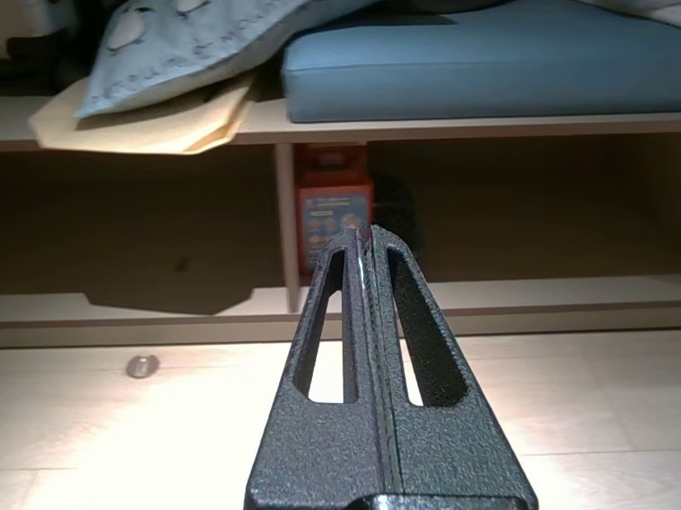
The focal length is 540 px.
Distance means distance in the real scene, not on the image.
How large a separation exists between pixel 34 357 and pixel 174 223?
1.289 feet

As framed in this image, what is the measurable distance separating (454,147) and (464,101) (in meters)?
0.58

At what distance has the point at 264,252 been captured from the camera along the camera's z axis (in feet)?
3.60

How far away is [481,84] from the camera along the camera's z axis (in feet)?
2.47

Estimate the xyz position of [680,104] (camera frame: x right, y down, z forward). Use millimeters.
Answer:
(482, -214, 784)

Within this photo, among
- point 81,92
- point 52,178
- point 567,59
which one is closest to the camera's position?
point 567,59

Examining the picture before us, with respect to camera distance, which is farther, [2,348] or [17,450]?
[2,348]

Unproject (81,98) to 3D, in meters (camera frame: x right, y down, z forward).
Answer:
(-0.394, -0.239, 0.804)

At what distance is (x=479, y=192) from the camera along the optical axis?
4.200 feet

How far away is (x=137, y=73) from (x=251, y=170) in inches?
22.63

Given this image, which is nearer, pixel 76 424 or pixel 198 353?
pixel 76 424

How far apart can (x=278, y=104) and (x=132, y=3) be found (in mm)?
287

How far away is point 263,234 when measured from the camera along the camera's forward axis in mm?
1147

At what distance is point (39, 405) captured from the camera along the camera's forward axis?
894 millimetres

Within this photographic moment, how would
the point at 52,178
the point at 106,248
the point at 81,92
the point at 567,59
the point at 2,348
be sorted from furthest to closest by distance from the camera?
the point at 52,178 > the point at 106,248 > the point at 2,348 > the point at 81,92 > the point at 567,59

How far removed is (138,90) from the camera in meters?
0.75

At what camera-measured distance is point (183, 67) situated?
0.76 metres

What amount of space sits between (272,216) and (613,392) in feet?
2.43

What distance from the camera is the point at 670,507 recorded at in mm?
774

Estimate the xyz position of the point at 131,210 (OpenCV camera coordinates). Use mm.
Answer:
(-482, -104, 1219)

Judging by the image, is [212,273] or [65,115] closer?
[65,115]

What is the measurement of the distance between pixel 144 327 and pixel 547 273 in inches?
30.29
